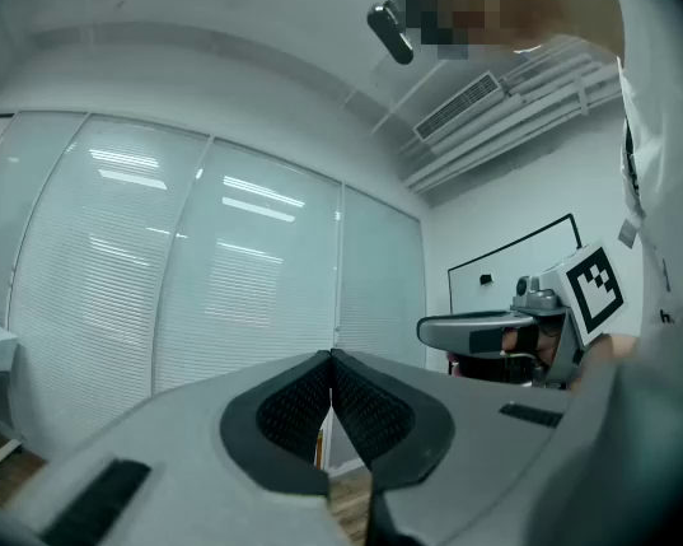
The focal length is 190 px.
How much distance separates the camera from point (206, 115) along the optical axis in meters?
0.945

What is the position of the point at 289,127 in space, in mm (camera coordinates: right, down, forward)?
(-429, -1245, 1348)

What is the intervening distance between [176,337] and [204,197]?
817 millimetres

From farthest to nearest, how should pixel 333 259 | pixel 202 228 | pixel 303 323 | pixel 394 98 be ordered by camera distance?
pixel 394 98 → pixel 333 259 → pixel 303 323 → pixel 202 228

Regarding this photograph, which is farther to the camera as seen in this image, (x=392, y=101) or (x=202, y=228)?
(x=392, y=101)

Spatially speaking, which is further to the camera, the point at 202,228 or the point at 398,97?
the point at 398,97

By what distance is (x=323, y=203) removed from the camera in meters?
1.450

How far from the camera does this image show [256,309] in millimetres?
1043

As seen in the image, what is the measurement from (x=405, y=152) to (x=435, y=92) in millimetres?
847

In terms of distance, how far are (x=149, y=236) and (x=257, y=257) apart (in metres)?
0.635

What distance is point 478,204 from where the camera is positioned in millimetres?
1809

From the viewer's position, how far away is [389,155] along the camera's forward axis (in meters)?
2.141

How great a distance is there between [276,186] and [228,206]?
1.258 ft

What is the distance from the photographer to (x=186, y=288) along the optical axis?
833 millimetres

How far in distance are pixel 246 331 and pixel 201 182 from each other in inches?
37.46

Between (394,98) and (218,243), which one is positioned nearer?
(218,243)

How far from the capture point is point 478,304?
58.71 inches

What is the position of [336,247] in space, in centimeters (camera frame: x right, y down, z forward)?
(-3.7, -19.2, 144.3)

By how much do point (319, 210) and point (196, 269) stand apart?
3.103 ft

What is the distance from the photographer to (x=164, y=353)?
719mm

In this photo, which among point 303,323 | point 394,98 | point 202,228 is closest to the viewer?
point 202,228

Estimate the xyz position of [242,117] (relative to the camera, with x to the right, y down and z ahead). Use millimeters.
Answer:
(-758, -1214, 1110)

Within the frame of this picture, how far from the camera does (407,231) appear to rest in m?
2.033
